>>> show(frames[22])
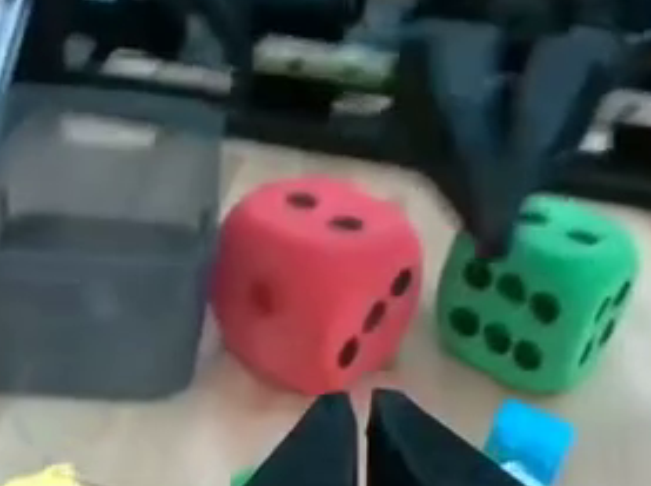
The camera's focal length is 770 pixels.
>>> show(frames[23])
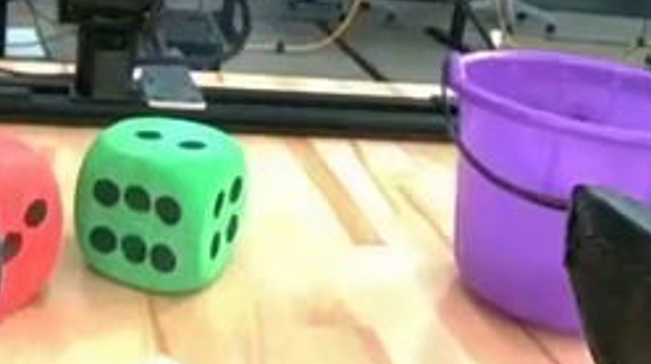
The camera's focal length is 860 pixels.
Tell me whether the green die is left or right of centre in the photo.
left
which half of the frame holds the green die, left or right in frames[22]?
right
